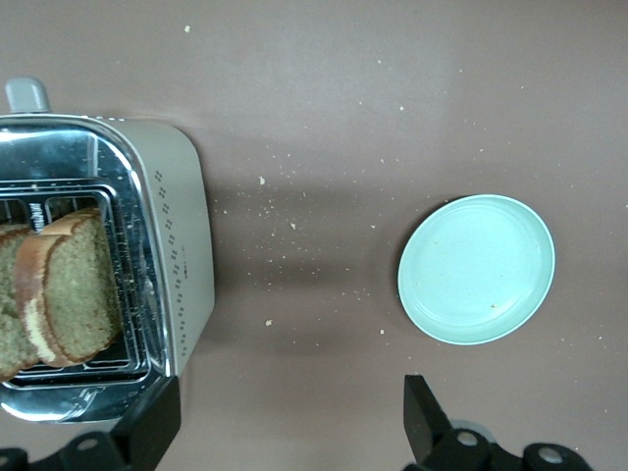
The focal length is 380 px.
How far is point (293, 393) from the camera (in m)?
0.532
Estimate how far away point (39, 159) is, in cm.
25.6
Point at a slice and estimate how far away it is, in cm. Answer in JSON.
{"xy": [66, 293], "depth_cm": 25.8}
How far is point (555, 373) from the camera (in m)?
0.545
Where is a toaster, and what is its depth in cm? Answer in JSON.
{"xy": [133, 169], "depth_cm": 26.6}
